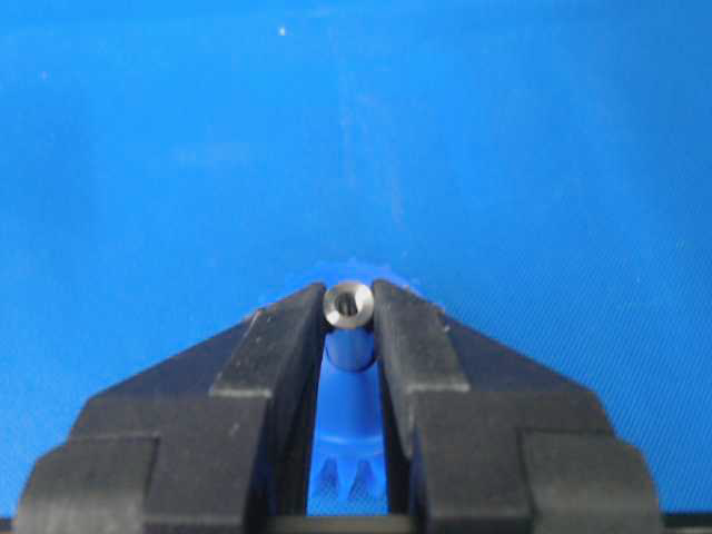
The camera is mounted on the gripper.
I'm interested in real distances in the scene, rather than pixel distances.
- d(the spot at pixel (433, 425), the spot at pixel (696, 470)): 17 centimeters
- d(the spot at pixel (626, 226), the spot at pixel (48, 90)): 21 centimeters
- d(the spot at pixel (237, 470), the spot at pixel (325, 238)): 17 centimeters
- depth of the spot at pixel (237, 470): 7 centimeters
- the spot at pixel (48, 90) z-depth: 26 centimeters
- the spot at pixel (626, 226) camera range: 25 centimeters
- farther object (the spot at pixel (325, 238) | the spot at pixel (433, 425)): The spot at pixel (325, 238)
